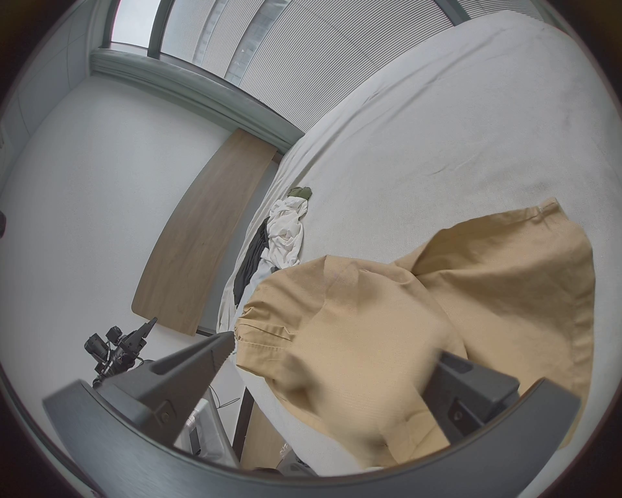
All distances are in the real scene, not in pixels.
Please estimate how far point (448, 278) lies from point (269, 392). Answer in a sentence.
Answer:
distance from point (448, 278) to point (269, 392) is roughly 372 millimetres
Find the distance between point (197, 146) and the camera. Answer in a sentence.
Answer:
The camera is separated from point (197, 146) by 995 millimetres.
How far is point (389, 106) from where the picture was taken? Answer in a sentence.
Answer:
The distance between the lens and point (389, 106) is 345 millimetres.
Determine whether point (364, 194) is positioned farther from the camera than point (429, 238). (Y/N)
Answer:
Y
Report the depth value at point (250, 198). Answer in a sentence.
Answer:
As far as I can tell, point (250, 198) is 1102 millimetres from the camera.
